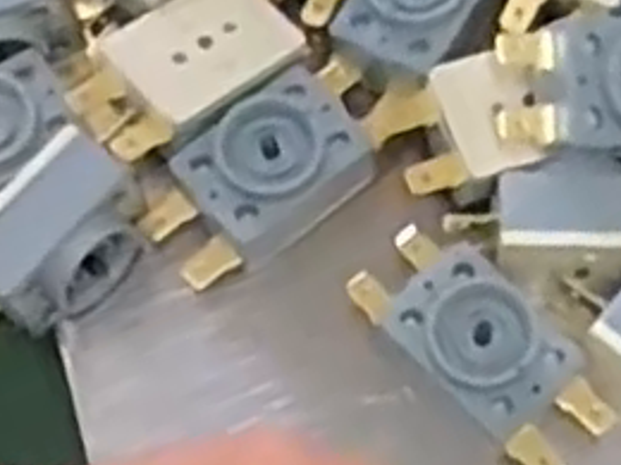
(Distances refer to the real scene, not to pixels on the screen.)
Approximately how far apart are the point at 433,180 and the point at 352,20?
4.4cm

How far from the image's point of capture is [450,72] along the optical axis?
0.300m

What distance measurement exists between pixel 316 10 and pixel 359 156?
0.127 feet

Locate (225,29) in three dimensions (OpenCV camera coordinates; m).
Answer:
(-0.018, -0.044, 0.307)

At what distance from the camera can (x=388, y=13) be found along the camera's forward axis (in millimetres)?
312

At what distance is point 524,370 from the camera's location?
0.276 m

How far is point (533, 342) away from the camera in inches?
10.89

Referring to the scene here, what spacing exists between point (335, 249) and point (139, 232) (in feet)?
0.140

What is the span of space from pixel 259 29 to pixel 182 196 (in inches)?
1.57

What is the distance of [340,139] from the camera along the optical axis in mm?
302

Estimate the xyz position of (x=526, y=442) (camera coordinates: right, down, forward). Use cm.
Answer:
(4.4, 4.2, 28.0)

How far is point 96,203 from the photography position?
11.46 inches

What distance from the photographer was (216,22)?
307 millimetres

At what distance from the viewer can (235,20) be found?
30.9 centimetres

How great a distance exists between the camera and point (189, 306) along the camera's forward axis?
0.310 m

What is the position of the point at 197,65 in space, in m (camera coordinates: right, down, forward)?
(-0.024, -0.035, 0.303)

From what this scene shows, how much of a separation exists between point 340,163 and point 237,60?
0.031 m
